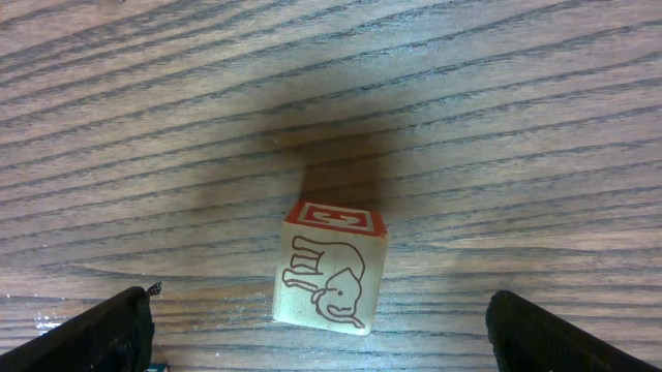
Query: Can the hand, opened 1cm, get around the lettered cube at (334,241)? (yes/no)
Result: No
